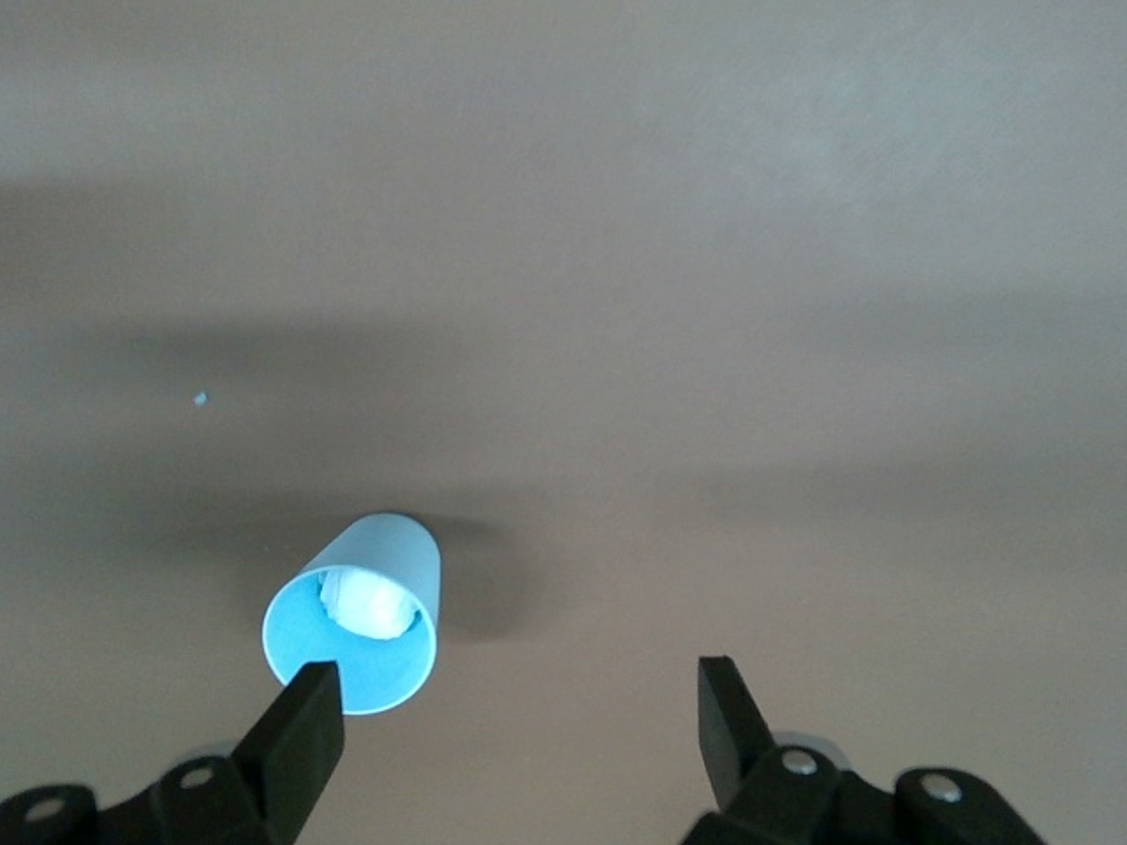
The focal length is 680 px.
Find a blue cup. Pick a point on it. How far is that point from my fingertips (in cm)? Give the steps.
Where the fingertips would meet: at (522, 673), depth ≈ 16.4 cm
Blue cup: at (384, 550), depth ≈ 32.0 cm
Forward = object depth − fingertip depth = 32.0 − 16.4 = 15.6 cm
Right of the fingertips ≈ -7.5 cm
Down from the fingertips ≈ -0.1 cm
Total distance = √(forward² + right² + down²) = √(15.6² + (-7.5)² + (-0.1)²) = 17.3 cm
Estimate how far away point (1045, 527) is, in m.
0.381
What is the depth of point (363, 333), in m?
0.342
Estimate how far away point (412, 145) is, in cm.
31.7
